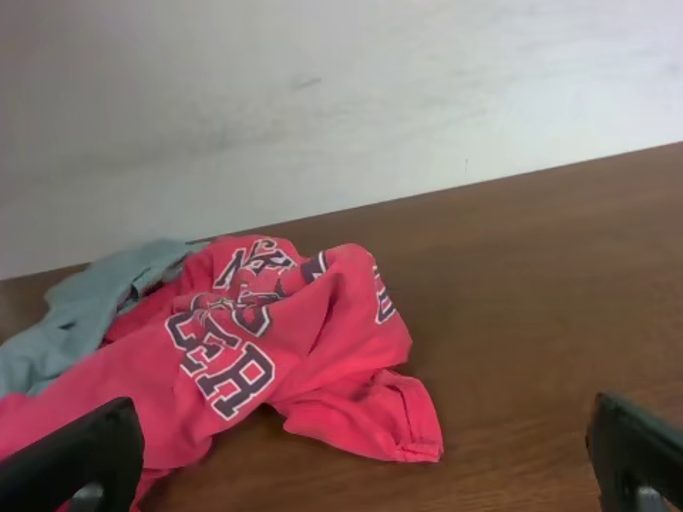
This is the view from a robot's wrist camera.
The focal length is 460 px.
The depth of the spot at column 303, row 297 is 282 millimetres.
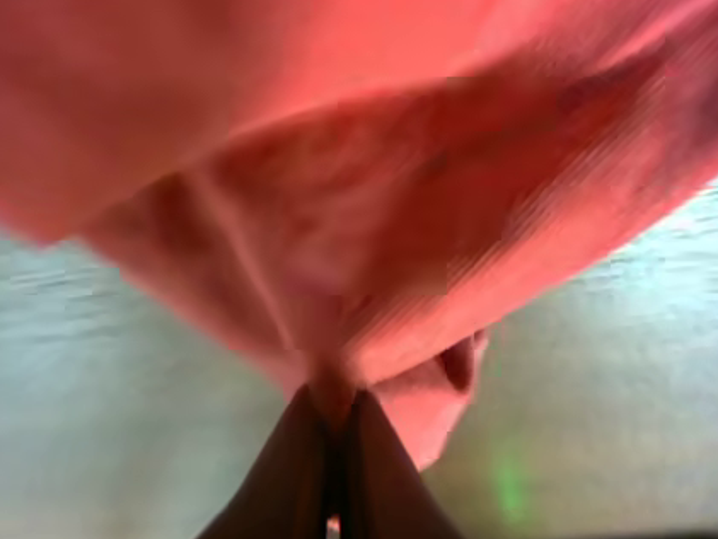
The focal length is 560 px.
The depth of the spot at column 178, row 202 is 122 millimetres.
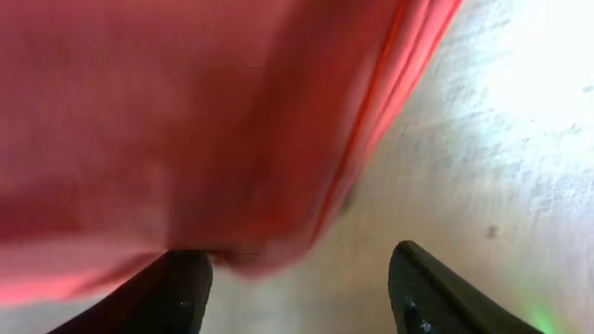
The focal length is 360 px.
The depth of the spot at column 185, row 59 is 76 millimetres.
